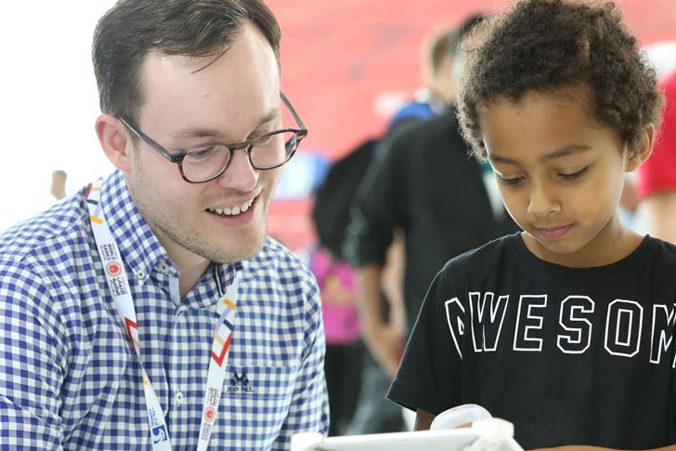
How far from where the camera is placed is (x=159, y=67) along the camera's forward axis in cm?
152

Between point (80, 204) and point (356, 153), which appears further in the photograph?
point (356, 153)

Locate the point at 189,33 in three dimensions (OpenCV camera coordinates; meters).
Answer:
(-0.21, -0.27, 1.51)

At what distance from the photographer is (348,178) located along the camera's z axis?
388 centimetres

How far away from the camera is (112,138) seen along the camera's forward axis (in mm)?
1619

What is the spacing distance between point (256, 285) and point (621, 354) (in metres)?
0.60

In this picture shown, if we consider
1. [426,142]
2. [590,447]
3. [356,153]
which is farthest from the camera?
[356,153]

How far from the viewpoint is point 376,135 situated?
4.65 meters

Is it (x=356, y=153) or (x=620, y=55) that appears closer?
(x=620, y=55)

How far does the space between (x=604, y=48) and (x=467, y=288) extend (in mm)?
366

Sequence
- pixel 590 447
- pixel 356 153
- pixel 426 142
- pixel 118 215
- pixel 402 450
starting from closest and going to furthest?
1. pixel 402 450
2. pixel 590 447
3. pixel 118 215
4. pixel 426 142
5. pixel 356 153

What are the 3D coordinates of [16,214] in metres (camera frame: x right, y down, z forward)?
(-0.76, -0.03, 2.56)

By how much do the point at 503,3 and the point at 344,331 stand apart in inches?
103

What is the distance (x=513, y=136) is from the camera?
1.35 m

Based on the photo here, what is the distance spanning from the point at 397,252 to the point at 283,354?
1794mm

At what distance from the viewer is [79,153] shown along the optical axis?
2424 mm

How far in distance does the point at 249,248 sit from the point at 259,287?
0.56ft

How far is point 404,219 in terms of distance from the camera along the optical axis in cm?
314

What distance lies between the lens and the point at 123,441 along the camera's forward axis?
1453 millimetres

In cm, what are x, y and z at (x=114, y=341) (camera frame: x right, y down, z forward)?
(-30, 16, 146)

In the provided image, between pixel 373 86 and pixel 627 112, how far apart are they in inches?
158

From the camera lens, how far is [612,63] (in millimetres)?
1391

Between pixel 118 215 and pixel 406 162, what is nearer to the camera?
pixel 118 215
